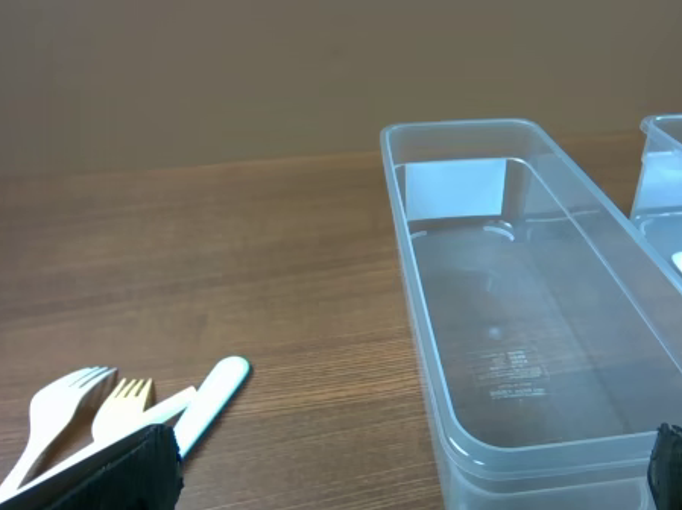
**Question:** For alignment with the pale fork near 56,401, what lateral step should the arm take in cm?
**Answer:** left 21 centimetres

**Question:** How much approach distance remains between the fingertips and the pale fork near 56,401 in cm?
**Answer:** 15 centimetres

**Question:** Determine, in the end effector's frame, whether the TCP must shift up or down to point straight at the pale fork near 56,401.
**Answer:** down

